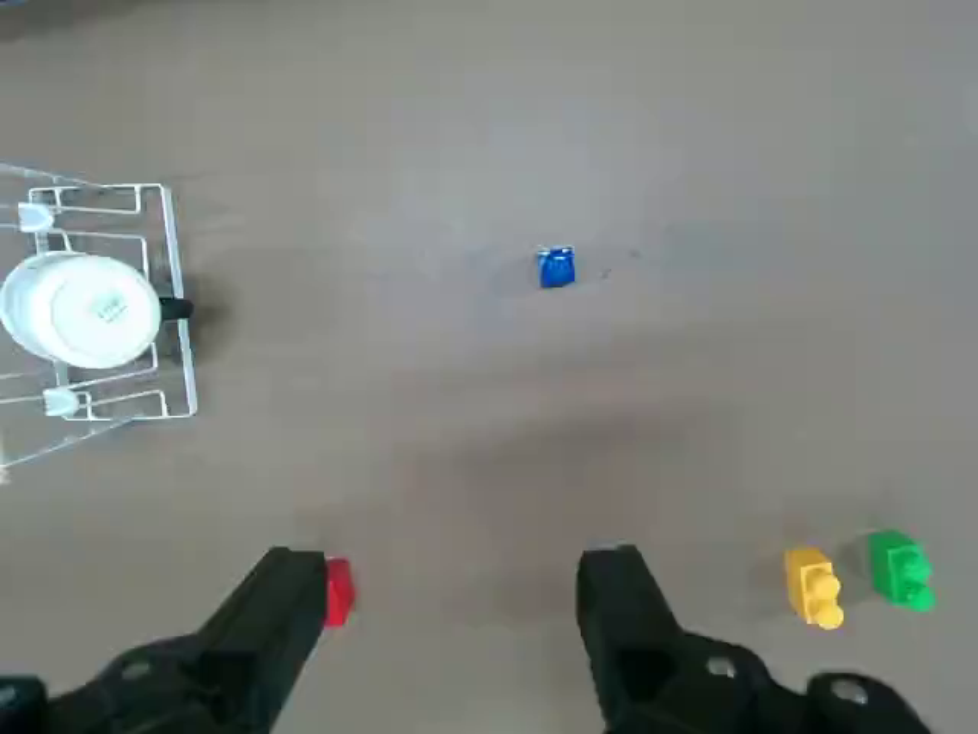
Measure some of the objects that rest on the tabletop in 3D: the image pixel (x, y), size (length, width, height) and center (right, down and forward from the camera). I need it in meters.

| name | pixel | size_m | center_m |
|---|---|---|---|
| yellow toy block | [813, 587] | [0.067, 0.035, 0.046] | [0.329, 0.224, 0.593] |

